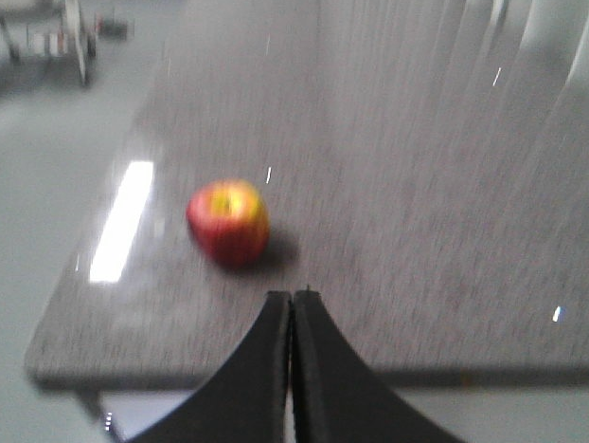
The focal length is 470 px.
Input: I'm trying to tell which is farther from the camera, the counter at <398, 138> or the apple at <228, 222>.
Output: The counter.
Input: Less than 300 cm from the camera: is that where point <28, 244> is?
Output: Yep.
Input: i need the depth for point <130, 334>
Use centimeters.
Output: Around 36.7 cm.
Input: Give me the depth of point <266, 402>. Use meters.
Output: Around 0.077 m.
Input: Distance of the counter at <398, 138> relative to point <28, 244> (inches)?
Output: Around 60.6 in.
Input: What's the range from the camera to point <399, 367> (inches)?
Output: Around 14.0 in.
